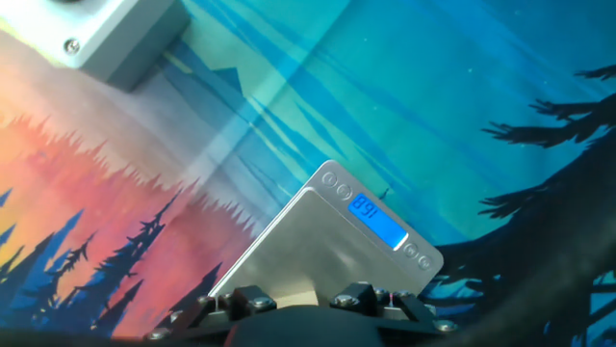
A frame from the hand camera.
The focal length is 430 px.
Determine whether the surface at column 48, row 61 is located at a distance greater than 20 centimeters from the camera. True or false?
true
What depth would a depth sensor at the camera report for the surface at column 513, row 130?
29.7 centimeters
So how far is the surface at column 48, row 61 from the surface at column 289, row 212?
18.3 centimeters
Compute the depth of the surface at column 455, row 91 in camera coordinates.
29.6 centimeters
In this picture, how far from the camera is the surface at column 517, row 131?
29.7 centimeters
